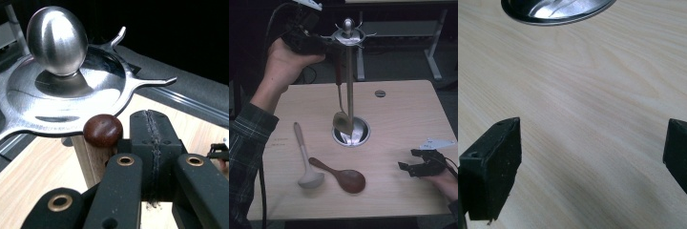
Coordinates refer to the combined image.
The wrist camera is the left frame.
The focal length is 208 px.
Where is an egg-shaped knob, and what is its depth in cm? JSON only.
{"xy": [56, 39], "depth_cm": 10.2}
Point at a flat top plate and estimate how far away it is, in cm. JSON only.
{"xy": [55, 95], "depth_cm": 11.6}
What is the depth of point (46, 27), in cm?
10.0
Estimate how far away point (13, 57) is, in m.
1.925
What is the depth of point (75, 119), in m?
0.112
